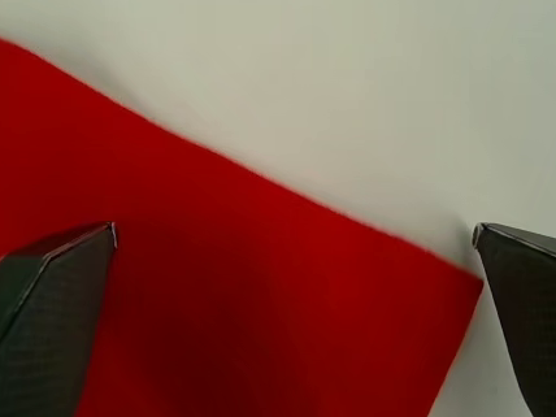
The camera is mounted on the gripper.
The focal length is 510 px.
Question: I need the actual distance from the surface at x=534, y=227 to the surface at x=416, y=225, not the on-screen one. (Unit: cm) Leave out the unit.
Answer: 2.4

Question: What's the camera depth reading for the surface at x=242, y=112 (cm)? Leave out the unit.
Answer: 10.3

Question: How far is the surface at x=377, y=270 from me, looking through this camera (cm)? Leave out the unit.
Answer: 10.1

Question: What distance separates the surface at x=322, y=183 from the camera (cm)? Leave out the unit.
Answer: 10.1

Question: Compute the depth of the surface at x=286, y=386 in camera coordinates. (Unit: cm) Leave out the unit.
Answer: 9.3

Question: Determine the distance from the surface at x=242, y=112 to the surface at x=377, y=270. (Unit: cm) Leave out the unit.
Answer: 4.2

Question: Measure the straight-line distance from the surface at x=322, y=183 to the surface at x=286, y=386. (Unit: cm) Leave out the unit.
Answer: 3.8

